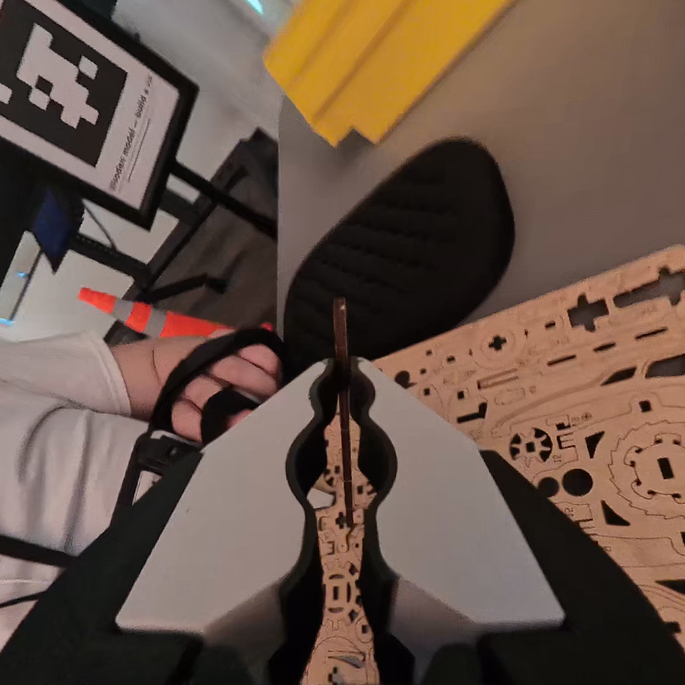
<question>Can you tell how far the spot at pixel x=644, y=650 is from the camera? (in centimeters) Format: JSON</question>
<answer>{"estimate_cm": 5.6}</answer>
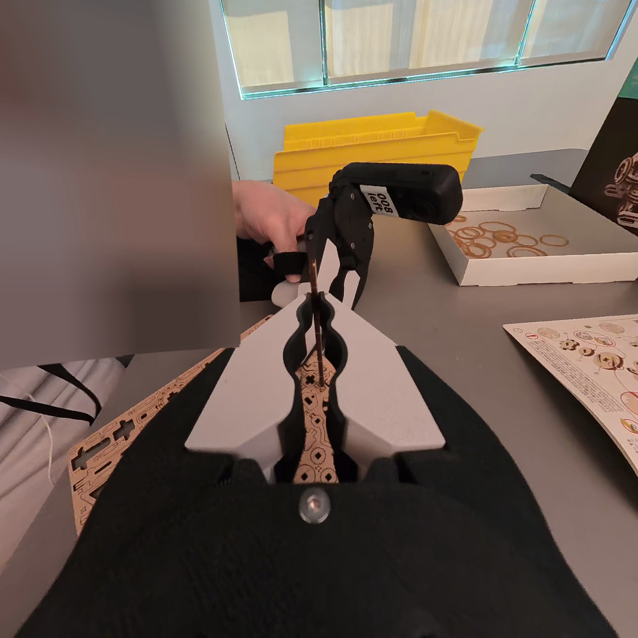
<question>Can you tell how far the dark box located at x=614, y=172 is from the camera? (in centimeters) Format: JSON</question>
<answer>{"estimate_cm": 29.4}</answer>
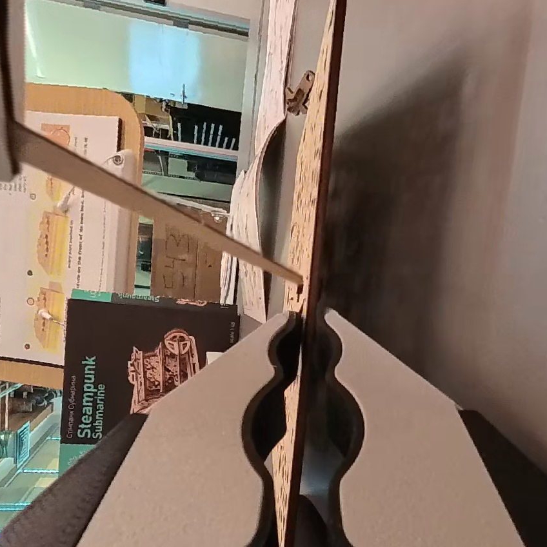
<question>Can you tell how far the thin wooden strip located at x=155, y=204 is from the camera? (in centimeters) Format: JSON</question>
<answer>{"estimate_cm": 13.8}</answer>
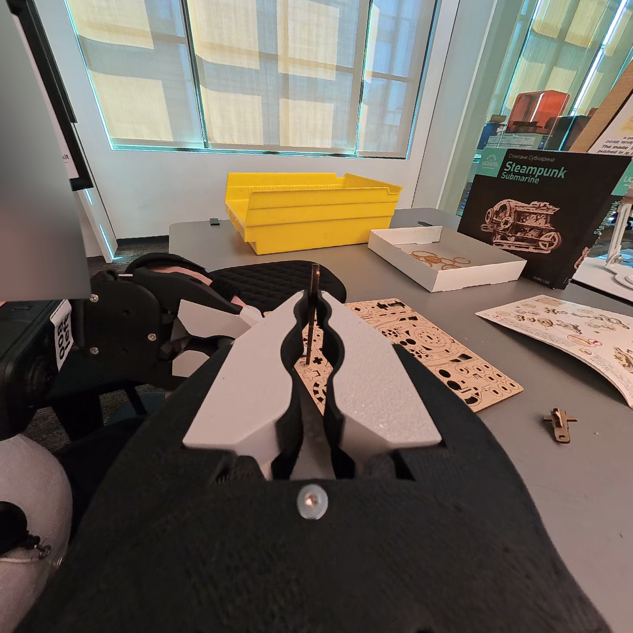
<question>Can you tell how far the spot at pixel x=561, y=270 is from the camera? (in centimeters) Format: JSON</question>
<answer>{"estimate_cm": 38.2}</answer>
